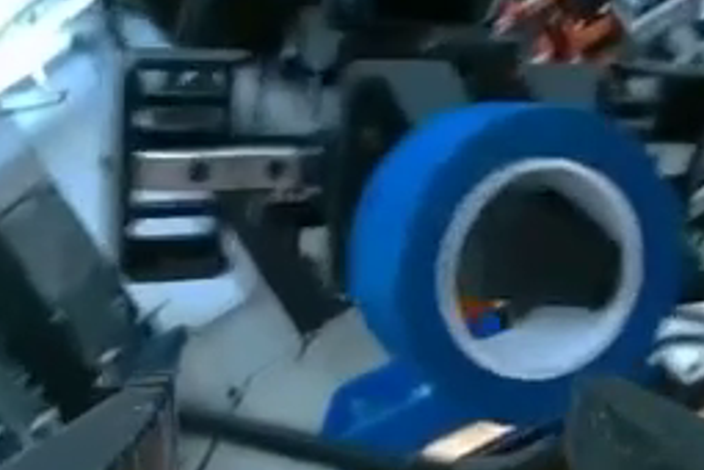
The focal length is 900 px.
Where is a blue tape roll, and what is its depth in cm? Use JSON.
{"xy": [495, 145], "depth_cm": 16.2}
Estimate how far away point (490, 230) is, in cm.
18.1
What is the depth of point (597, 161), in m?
0.17
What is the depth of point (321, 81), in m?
0.24
